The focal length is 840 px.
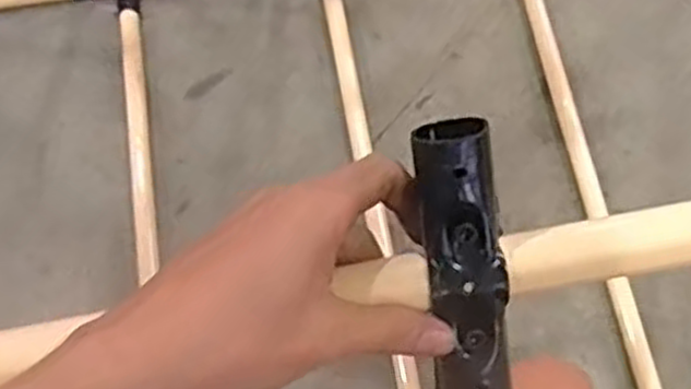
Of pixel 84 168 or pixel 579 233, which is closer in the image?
pixel 579 233

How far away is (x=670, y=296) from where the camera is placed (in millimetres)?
1068

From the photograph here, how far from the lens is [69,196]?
120.2 centimetres

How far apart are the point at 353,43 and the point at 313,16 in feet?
0.25

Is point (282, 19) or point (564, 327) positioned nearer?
point (564, 327)

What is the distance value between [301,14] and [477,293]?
1003mm

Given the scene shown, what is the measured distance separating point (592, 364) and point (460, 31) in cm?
54.5

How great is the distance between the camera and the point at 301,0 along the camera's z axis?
130.6cm

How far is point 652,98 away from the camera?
1.24 m

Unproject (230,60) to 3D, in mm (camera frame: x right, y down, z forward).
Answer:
(-165, -193, 1270)

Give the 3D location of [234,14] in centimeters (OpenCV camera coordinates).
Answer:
(-16.3, -26.5, 130.1)

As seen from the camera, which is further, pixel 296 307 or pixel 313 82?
pixel 313 82

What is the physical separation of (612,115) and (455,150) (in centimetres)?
97.3

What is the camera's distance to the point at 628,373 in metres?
1.01

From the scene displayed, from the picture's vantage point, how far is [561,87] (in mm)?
1186

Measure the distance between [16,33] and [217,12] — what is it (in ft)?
0.96

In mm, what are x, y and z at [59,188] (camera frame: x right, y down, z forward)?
(-394, -6, 1206)

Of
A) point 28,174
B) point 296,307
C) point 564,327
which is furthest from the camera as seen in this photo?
point 28,174

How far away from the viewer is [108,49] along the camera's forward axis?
1.28m

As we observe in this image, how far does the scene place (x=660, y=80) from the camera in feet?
4.05

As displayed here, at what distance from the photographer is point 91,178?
1.21 metres

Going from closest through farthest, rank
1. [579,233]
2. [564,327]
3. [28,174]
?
[579,233], [564,327], [28,174]

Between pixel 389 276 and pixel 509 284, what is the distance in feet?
0.17
